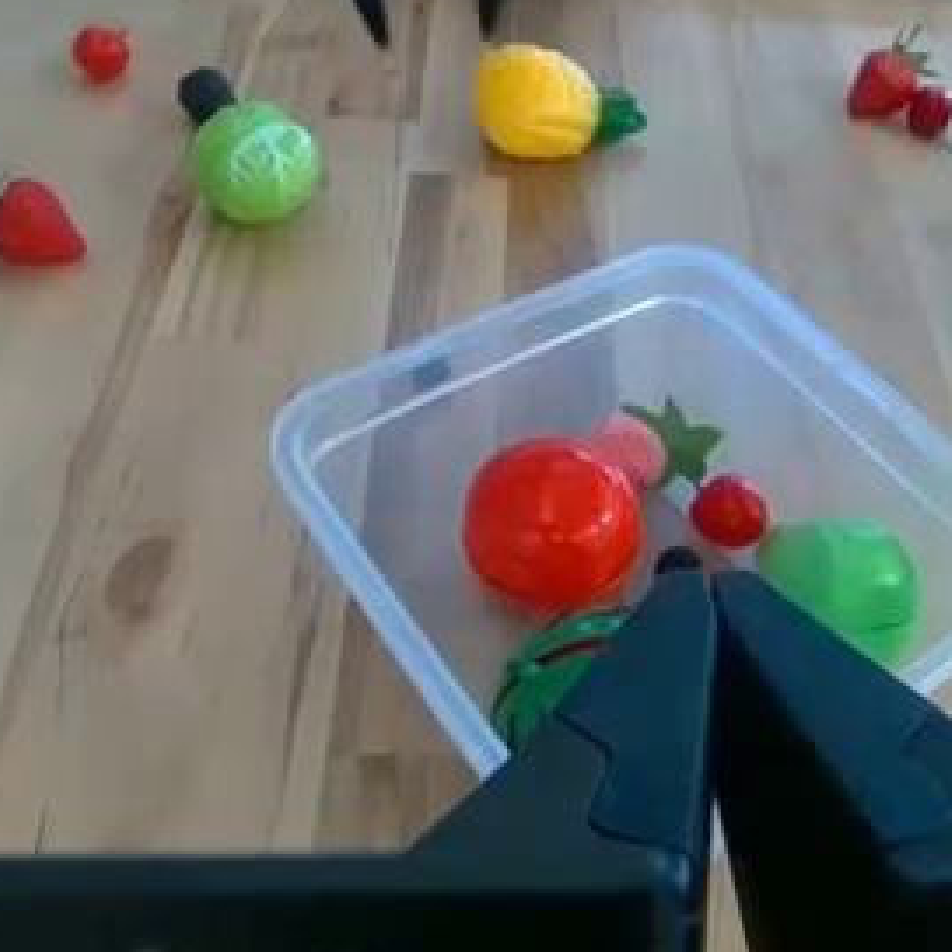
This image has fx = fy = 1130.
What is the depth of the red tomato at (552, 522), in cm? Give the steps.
True size ≈ 5.4 cm
Endpoints: (465, 512), (642, 534)
Apparent size = sqrt((642 - 465)^2 + (534 - 512)^2) = 178 px
Distance from the camera = focal length * true size / apparent size = 1130 * 5.4 / 178 = 34.3 cm
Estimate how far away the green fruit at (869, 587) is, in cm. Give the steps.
True size ≈ 4.6 cm
Endpoints: (785, 524), (916, 622)
Apparent size = sqrt((916 - 785)^2 + (622 - 524)^2) = 164 px
Distance from the camera = focal length * true size / apparent size = 1130 * 4.6 / 164 = 31.7 cm
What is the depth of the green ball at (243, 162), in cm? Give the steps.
True size ≈ 4.9 cm
Endpoints: (194, 162), (320, 162)
Apparent size = 320 - 194 = 126 px
Distance from the camera = focal length * true size / apparent size = 1130 * 4.9 / 126 = 43.9 cm
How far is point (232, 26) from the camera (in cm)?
58.3
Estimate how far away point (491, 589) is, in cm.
36.8
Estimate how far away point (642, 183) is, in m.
0.531
